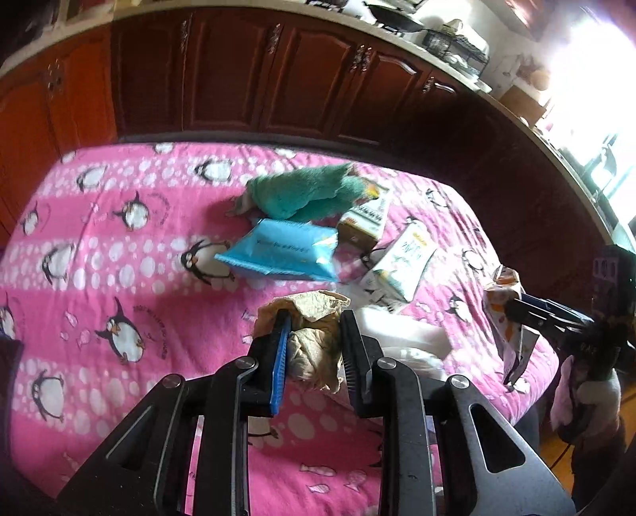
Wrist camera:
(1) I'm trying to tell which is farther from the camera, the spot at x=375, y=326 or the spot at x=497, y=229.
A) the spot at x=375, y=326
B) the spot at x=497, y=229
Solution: B
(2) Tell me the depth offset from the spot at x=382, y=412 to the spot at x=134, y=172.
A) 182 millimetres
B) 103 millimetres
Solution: A
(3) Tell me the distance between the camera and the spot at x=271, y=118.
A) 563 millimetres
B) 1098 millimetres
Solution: B
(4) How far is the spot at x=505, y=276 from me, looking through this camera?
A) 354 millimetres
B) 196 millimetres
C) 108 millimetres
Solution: B
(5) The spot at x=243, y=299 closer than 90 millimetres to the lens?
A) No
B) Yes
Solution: A
